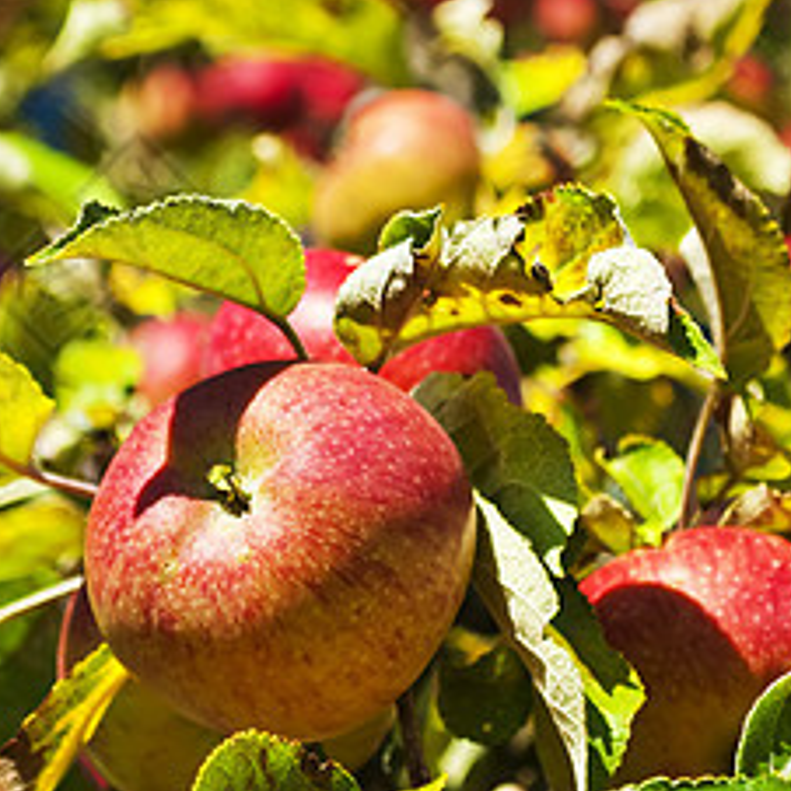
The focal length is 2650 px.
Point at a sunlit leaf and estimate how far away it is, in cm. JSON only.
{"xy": [512, 278], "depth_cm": 48.9}
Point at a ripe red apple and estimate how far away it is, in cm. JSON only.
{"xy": [281, 547], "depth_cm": 47.7}
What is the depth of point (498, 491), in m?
0.508
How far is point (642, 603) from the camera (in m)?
0.506
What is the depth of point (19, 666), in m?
0.596
